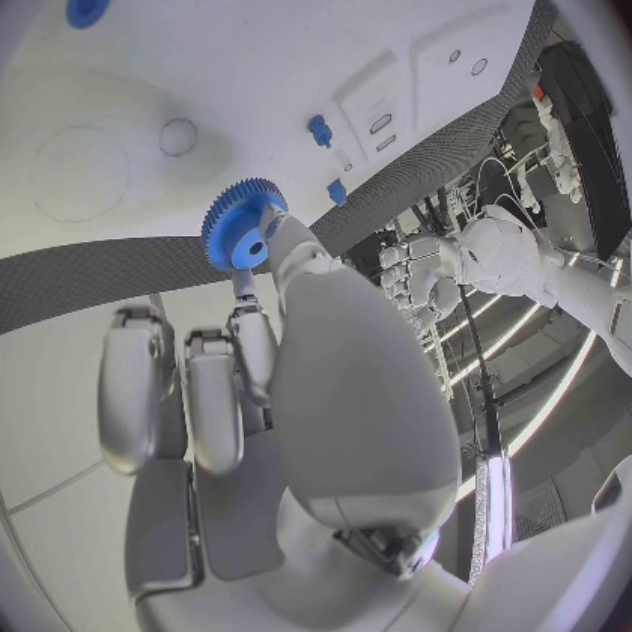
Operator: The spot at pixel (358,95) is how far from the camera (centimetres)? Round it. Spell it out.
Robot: eleven centimetres
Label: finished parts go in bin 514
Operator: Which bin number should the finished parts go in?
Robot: Bin 514
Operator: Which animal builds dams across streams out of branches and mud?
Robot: The beaver
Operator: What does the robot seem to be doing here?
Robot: It seems to be picking up or placing a toothed part at a white work surface.
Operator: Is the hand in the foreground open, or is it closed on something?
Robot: Closed on a blue gear
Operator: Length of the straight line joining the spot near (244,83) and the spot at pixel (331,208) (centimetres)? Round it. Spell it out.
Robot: twenty-five centimetres
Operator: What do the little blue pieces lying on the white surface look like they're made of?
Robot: Plastic
